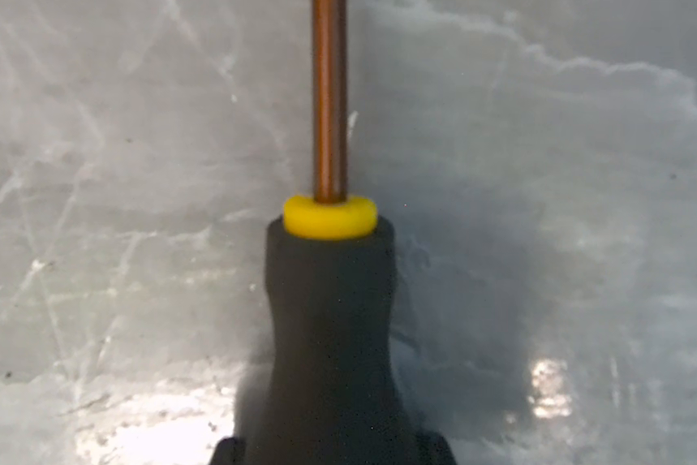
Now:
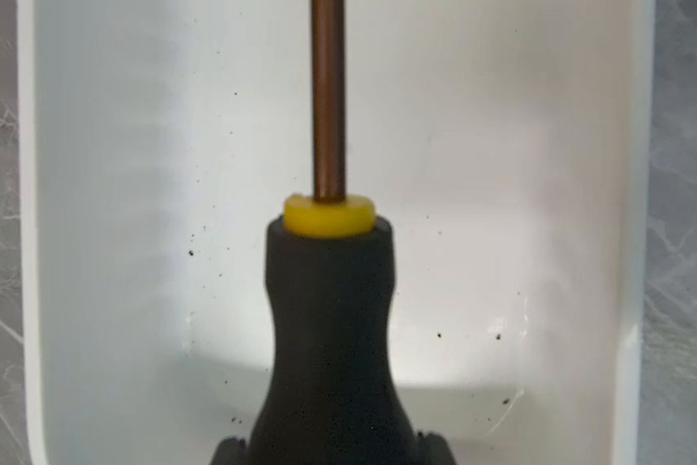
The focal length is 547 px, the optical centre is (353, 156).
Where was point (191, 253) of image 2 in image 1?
out of view
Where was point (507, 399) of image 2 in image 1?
out of view
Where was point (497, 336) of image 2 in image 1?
out of view
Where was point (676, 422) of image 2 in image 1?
out of view
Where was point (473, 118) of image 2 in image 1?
out of view
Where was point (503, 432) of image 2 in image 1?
out of view
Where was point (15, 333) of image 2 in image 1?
out of view
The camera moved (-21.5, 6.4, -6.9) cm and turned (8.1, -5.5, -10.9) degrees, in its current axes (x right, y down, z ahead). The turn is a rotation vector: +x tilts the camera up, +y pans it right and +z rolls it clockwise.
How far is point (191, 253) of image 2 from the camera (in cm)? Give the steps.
In image 1: out of view, so can't triangulate
Depth ≈ 21.5 cm
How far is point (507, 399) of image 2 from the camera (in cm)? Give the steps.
In image 1: out of view, so can't triangulate
Depth ≈ 19.3 cm
